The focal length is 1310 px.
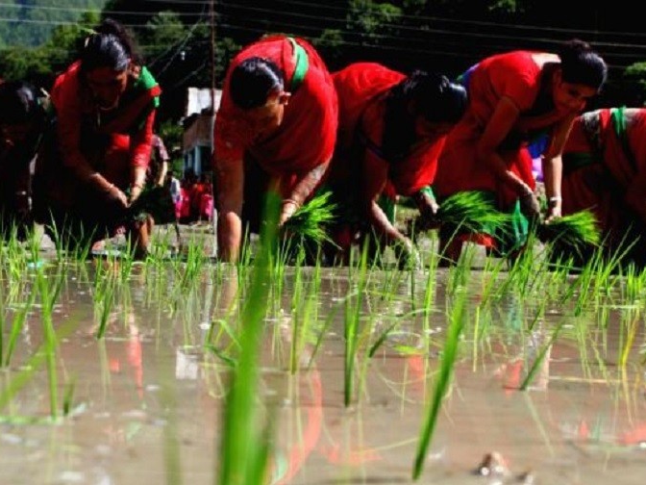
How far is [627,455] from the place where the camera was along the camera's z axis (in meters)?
1.36

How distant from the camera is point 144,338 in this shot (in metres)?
2.13

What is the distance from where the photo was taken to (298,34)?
41657 mm

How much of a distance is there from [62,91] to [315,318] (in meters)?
3.12

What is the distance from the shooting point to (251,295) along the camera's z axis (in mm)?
919

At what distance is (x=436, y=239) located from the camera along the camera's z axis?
200 inches

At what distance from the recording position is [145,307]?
105 inches

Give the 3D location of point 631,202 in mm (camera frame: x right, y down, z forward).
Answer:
(1441, -187, 6142)

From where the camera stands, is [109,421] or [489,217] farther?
[489,217]

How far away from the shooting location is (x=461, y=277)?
10.9ft

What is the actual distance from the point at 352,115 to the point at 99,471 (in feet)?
13.7

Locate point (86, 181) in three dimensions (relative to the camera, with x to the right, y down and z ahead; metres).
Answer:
(-0.98, -0.25, 5.42)

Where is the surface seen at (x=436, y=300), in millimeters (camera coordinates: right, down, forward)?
(282, 144, 3250)

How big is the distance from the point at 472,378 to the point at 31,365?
0.70 meters

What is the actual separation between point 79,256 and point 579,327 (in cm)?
236

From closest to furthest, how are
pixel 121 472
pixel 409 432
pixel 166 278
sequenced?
1. pixel 121 472
2. pixel 409 432
3. pixel 166 278

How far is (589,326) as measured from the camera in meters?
2.67

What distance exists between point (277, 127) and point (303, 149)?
0.45ft

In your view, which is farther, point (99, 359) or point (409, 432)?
point (99, 359)

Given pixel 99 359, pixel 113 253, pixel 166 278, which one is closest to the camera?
pixel 99 359

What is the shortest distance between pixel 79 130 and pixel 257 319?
4.60 m

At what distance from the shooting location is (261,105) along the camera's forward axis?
175 inches

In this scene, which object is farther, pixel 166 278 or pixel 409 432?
pixel 166 278
